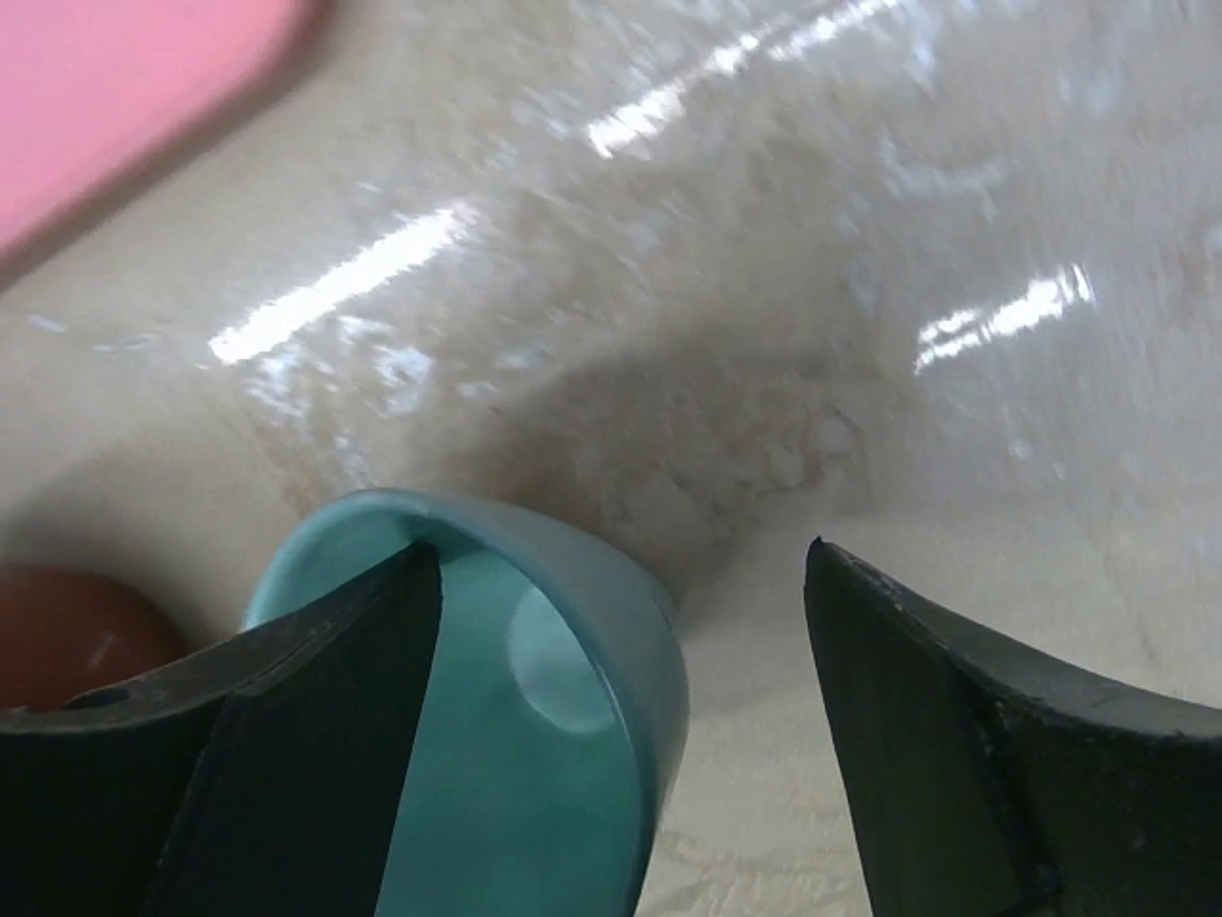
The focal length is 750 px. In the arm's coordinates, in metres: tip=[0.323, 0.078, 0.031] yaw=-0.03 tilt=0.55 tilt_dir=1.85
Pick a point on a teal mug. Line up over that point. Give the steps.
Teal mug: pixel (554, 717)
Spot straight below the gripper: (637, 517)
Offset right in the picture ≈ -0.017 m
Offset up in the picture ≈ -0.046 m
Picture right, in the arm's axes = (cos(yaw), sin(yaw)) = (cos(-0.03), sin(-0.03)) = (1.000, -0.030)
Picture up, in the arm's axes = (-sin(yaw), cos(yaw)) = (0.030, 1.000)
Move = offset right × picture right + offset up × picture up = -0.017 × (1.000, -0.030) + (-0.046) × (0.030, 1.000) = (-0.018, -0.045) m
Target = tip + move = (0.323, 0.078) + (-0.018, -0.045) = (0.305, 0.033) m
Length of the move = √((-0.018)² + (-0.045)²) = 0.048 m
Lined up to begin with (within 0.02 m)? 0.048 ≥ 0.02, so no
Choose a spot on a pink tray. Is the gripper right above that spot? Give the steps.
Pink tray: pixel (104, 77)
Spot straight below the gripper: (637, 517)
Offset right in the picture ≈ -0.105 m
Offset up in the picture ≈ 0.091 m
Picture right, in the arm's axes = (cos(yaw), sin(yaw)) = (cos(-0.03), sin(-0.03)) = (1.000, -0.030)
Picture up, in the arm's axes = (-sin(yaw), cos(yaw)) = (0.030, 1.000)
Move = offset right × picture right + offset up × picture up = -0.105 × (1.000, -0.030) + 0.091 × (0.030, 1.000) = (-0.102, 0.094) m
Target = tip + move = (0.323, 0.078) + (-0.102, 0.094) = (0.221, 0.172) m
Length of the move = √((-0.102)² + 0.094²) = 0.139 m
Lined up (within 0.02 m)? 0.139 ≥ 0.02, so no
